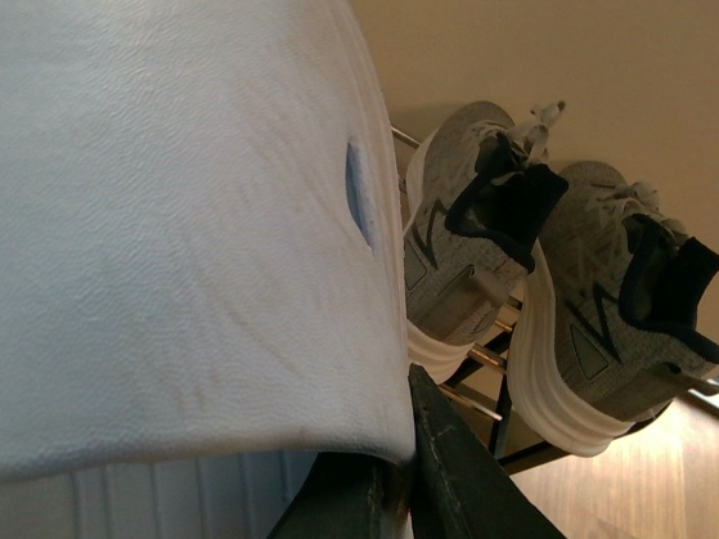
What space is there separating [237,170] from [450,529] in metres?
0.052

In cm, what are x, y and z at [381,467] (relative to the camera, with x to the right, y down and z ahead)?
(0.3, 2.7, 6.9)

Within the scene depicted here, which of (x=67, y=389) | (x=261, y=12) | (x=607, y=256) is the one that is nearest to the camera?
(x=67, y=389)

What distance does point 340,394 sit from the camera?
66 millimetres

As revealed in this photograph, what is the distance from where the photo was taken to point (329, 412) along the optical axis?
0.065 metres

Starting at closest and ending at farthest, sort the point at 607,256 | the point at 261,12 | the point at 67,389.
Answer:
the point at 67,389 → the point at 261,12 → the point at 607,256

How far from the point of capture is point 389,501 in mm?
74

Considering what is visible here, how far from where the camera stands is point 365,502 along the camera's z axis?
0.063 meters

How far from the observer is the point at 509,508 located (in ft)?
0.210

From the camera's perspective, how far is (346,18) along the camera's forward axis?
99mm

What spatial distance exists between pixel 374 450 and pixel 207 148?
45mm

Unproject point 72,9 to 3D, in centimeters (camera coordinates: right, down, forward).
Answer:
(-3.7, -3.3, 6.4)

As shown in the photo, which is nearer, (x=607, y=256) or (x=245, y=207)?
(x=245, y=207)

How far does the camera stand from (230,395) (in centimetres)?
5.8

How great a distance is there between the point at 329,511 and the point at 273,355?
20mm

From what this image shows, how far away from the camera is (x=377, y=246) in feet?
0.276

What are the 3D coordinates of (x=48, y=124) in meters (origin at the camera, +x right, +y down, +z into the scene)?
(-0.037, -0.017, 0.059)

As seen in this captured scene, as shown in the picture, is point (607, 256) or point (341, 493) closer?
point (341, 493)

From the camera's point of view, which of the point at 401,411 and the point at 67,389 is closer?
the point at 67,389

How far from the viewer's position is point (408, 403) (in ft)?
0.258

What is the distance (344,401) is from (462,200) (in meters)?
0.215
